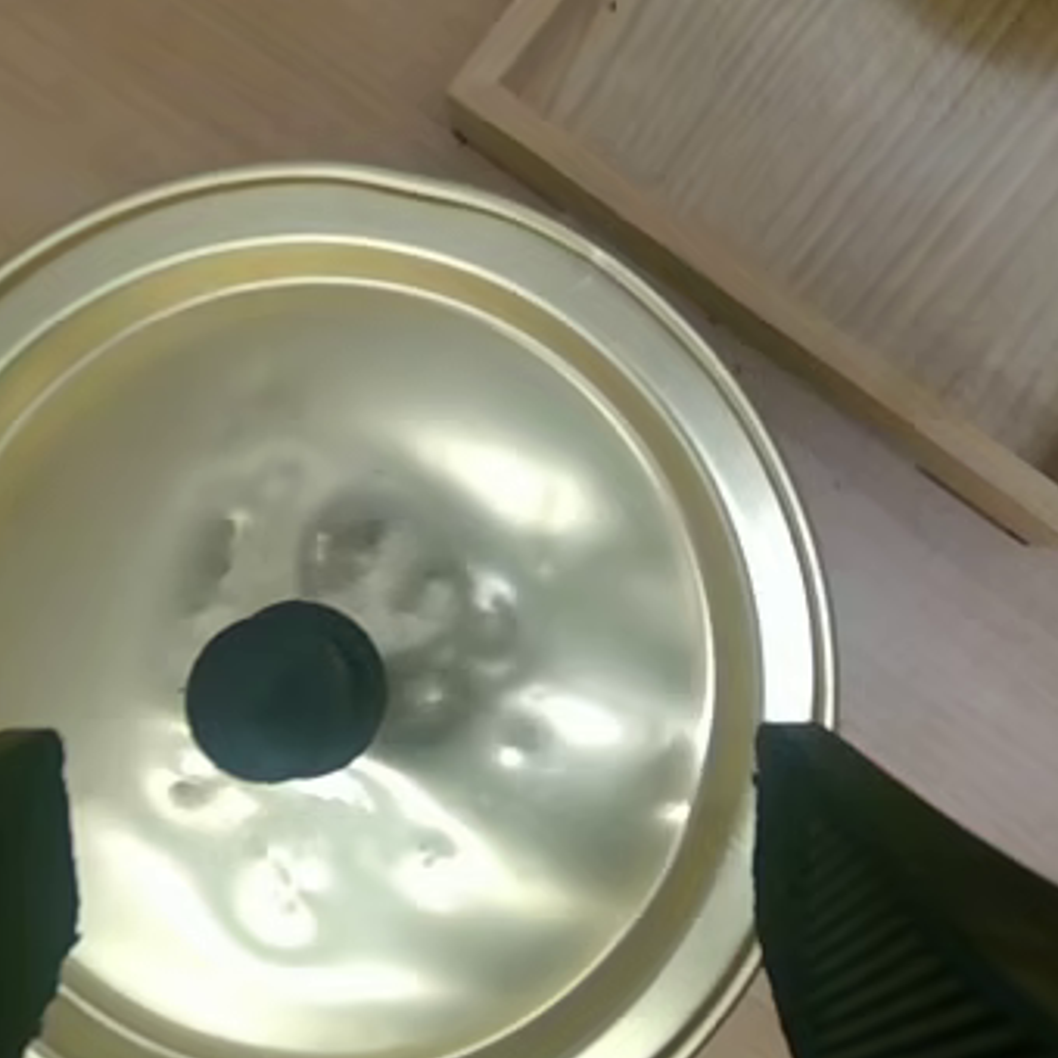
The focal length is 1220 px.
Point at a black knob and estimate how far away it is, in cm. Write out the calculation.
Location: (284, 689)
Opposite edges: (185, 690), (384, 690)
Size in pixels = 384 − 185 = 199 px
Real size ≈ 3.0 cm
Distance from the camera = focal length × real size ÷ size in pixels = 1220 × 3.0 ÷ 199 = 18.4 cm
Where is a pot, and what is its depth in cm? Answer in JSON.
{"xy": [325, 493], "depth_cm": 19.8}
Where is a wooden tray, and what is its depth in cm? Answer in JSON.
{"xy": [975, 175], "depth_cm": 26.5}
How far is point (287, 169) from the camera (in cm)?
19.7
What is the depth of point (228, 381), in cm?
20.4
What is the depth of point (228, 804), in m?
0.20
